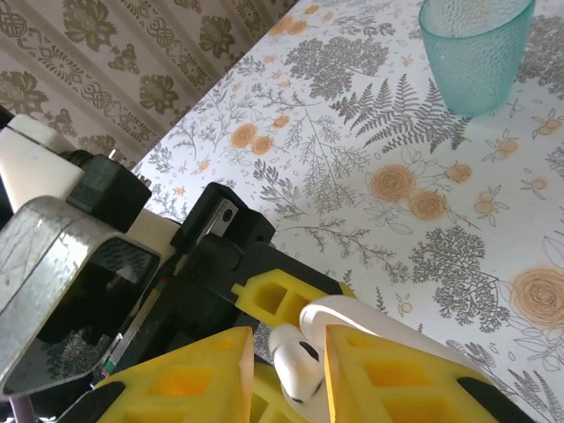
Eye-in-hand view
If the teal cup were picked up and set down right beside the glossy white earbud @ [298, 363], would it have moved mostly away from the camera or toward the camera?
Toward the camera
If the teal cup were pushed directly away from the glossy white earbud @ [298, 363], would it move to the left or right in the image?
Right
With x growing to the right, is centre_x minus the teal cup's x greater than zero?
No
